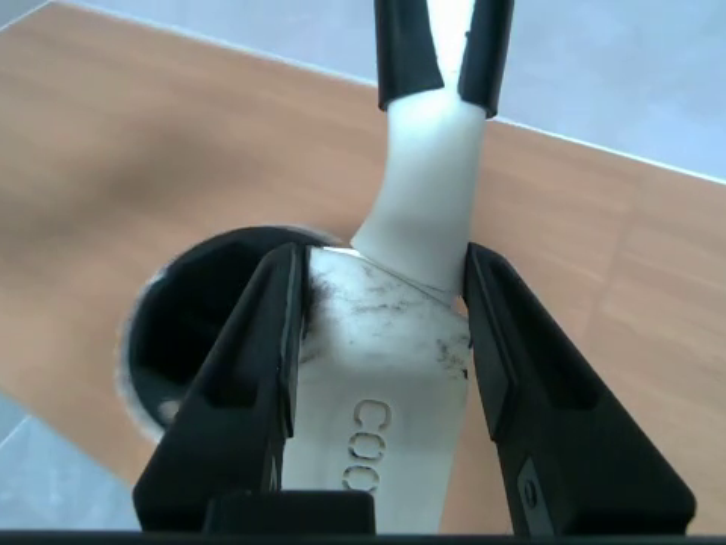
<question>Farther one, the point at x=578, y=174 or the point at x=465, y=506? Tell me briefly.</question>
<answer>Looks like the point at x=578, y=174.</answer>
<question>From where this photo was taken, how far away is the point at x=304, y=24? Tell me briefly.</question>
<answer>Somewhere near 28.1 in.</answer>
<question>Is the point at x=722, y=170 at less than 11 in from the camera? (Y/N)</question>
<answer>N.</answer>
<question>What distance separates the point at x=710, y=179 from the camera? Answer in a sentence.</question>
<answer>That's 23.2 in.</answer>
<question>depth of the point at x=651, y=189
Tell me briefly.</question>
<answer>23.7 in or so.</answer>
